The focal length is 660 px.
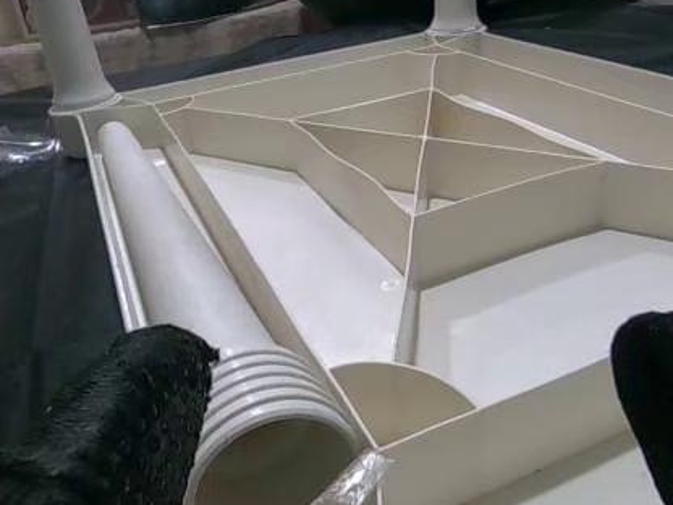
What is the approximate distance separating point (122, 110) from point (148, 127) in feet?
0.078

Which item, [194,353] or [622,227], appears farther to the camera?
[622,227]

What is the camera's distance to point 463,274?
281 mm

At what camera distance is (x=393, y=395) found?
0.178 m

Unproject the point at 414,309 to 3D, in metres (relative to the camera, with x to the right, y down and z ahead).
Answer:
(0.031, 0.023, 0.256)

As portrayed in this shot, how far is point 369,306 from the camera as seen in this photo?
0.263 metres

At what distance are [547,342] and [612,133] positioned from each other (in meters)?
0.203

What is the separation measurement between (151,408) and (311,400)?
0.255ft

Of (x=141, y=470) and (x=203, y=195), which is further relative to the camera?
(x=203, y=195)

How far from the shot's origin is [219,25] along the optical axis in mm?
1076

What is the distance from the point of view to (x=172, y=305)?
0.215m

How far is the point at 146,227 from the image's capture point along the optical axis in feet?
0.948

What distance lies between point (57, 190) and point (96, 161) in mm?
34

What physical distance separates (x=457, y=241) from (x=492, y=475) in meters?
0.128

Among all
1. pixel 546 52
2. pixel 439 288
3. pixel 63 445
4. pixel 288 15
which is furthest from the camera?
pixel 288 15

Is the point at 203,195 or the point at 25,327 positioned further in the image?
the point at 203,195

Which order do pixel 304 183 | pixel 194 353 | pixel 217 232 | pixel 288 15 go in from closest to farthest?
pixel 194 353 → pixel 217 232 → pixel 304 183 → pixel 288 15

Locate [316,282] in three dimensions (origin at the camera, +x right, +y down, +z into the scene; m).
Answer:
(-0.008, 0.013, 0.291)

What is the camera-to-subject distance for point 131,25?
1.077 metres

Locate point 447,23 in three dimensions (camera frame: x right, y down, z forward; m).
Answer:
(0.100, -0.205, 0.592)

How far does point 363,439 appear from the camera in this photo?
15.9 cm

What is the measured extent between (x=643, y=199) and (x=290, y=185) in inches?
7.94

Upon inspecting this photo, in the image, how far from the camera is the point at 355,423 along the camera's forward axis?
0.162 m
